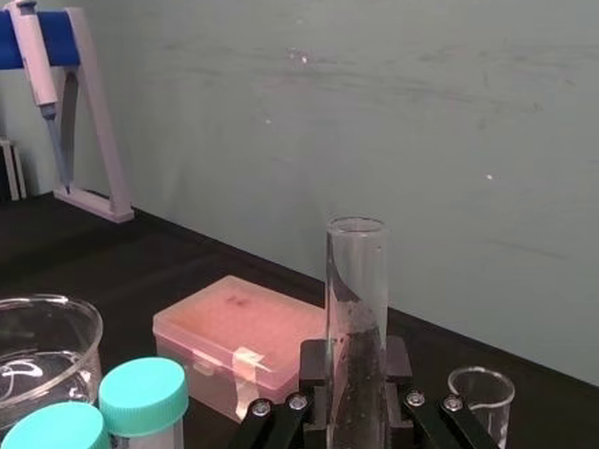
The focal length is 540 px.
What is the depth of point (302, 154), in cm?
92.3
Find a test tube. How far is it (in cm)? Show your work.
Position in the image: (143, 392)
Edge pixels: (105, 421), (180, 421)
Apparent span = 180 − 105 = 75 px
True span ≈ 2.9 cm
Depth = focal length × true span ÷ apparent span = 540 × 2.9 ÷ 75 = 20.9 cm
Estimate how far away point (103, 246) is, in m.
0.641
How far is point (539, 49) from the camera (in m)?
0.643
